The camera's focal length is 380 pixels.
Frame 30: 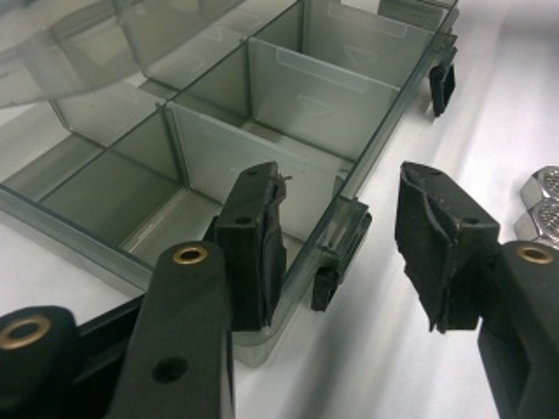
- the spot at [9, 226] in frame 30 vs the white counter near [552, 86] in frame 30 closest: The spot at [9, 226] in frame 30
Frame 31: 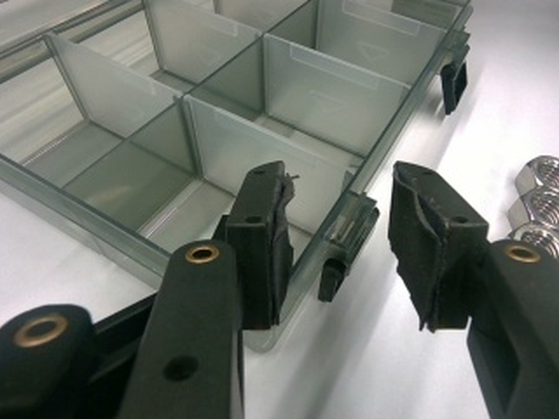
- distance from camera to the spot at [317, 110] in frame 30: 15 cm
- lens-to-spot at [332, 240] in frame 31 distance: 10 cm
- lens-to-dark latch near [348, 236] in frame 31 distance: 10 cm
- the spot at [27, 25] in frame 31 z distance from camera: 23 cm
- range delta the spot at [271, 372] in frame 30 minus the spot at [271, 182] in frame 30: 3 cm
